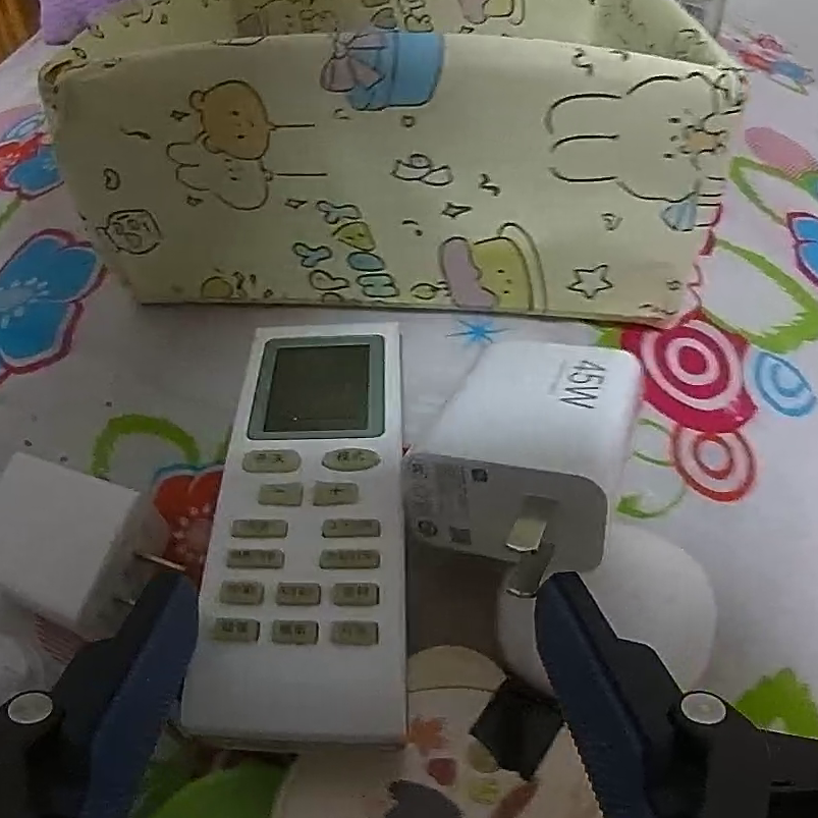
1. in the frame, does the white air-conditioner remote sit left or right of the white charger cube located at (59, 540)?
right
2. Is the white air-conditioner remote skinnier than 2 centimetres?
No
